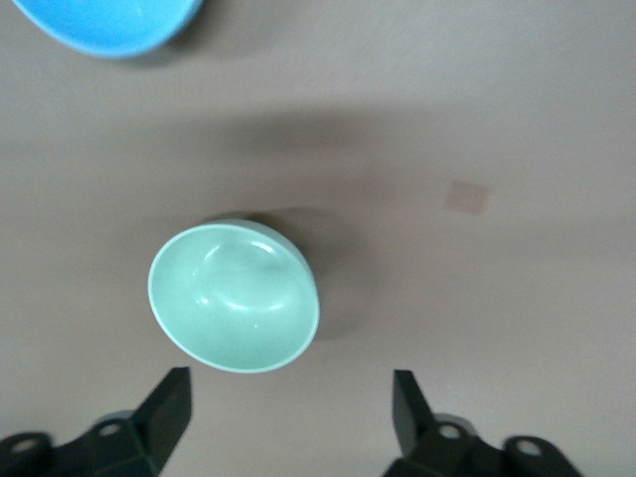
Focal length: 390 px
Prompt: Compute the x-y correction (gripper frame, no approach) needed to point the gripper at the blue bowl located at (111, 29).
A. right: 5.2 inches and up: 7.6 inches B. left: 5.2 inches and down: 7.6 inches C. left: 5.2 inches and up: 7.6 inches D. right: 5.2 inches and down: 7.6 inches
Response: C. left: 5.2 inches and up: 7.6 inches

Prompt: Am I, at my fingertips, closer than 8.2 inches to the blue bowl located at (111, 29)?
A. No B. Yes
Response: A. No

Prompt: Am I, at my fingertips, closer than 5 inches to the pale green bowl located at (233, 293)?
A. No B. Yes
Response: A. No

